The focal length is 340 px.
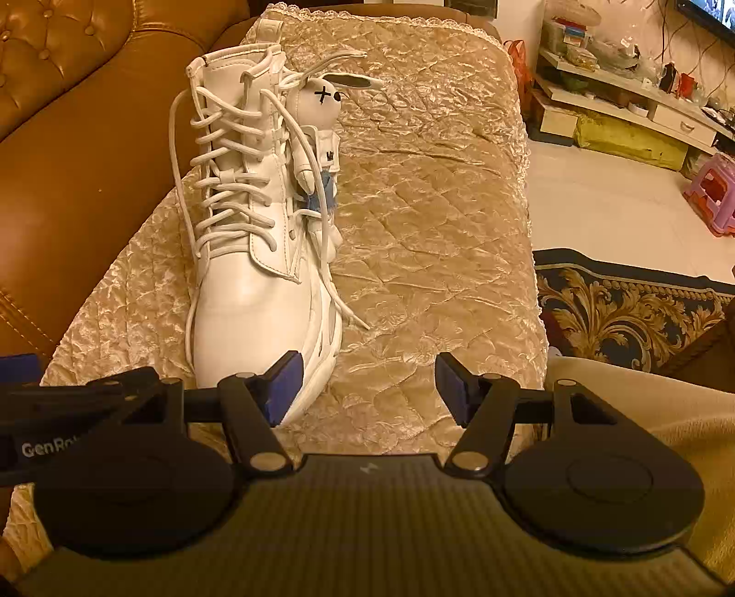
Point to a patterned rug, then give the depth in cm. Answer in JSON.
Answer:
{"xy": [630, 312], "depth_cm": 69.3}

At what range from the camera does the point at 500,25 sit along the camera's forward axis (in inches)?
43.58

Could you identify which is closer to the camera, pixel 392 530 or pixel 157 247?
pixel 392 530

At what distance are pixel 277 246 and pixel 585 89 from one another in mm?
1405

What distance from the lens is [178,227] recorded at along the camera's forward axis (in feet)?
1.332

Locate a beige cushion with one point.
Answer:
[666,413]

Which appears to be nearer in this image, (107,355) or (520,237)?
(107,355)

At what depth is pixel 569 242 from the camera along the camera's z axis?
933mm

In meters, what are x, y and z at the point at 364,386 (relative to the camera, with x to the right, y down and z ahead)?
(-0.006, 0.073, 0.263)

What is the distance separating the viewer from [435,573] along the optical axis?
1.37 inches

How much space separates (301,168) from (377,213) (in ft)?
0.539

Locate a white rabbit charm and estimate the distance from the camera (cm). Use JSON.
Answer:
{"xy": [322, 115], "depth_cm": 24.8}

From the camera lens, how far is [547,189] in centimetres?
112.7

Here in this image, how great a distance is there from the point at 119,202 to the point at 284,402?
46.3 cm

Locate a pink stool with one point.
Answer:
(712,193)

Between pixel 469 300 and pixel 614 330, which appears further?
pixel 614 330

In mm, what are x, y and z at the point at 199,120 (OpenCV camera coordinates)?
(-118, -119, 191)

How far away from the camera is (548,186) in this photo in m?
1.134

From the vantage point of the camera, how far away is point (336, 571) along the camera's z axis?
1.40 inches

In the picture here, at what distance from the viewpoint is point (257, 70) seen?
0.574 ft

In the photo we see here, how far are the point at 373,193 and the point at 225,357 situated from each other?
11.13 inches

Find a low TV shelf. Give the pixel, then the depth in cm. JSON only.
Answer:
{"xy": [620, 106], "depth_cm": 96.1}
